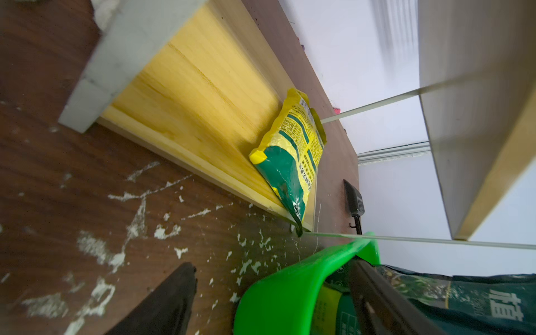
1. Tell me how far into the scene the yellow-and-green fertilizer bag near (285, 158) sits, measured from the camera. Answer in m.
0.200 m
2. How far is it, along the gripper's heading, from the fingertips to the green basket near (276, 307)? Answer in m.
0.024 m
3. Relative to the gripper's current aim, how far over and up or down is the green basket near (276, 307)? Answer in m.
right 0.005 m, down 0.076 m
4. do i go right to grab the yellow-and-green fertilizer bag near (285, 158)?
yep
